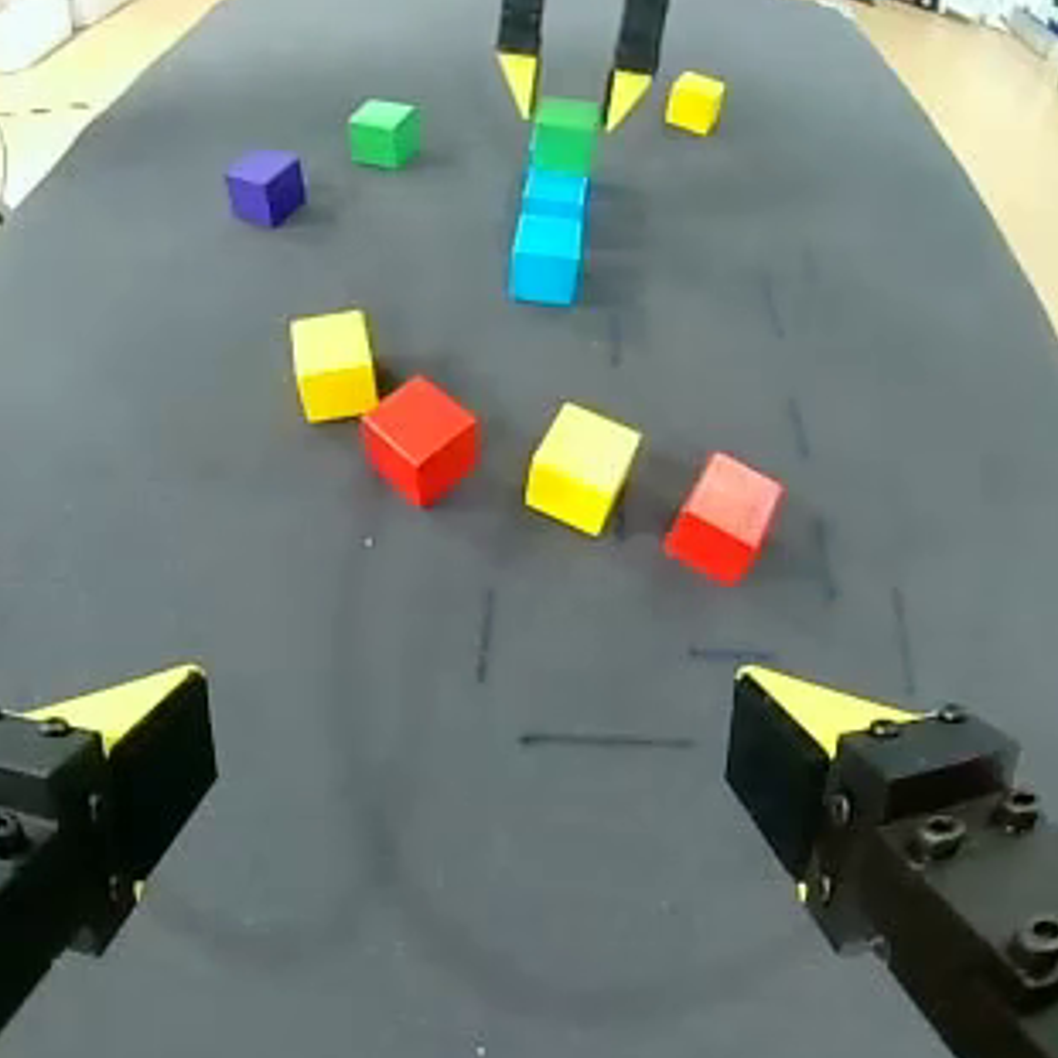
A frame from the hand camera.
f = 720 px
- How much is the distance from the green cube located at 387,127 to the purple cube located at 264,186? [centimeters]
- About 8.3 centimetres, straight-line.
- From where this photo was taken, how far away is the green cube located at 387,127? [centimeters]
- 38.2 centimetres.
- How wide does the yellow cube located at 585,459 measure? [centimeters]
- About 3.0 centimetres.
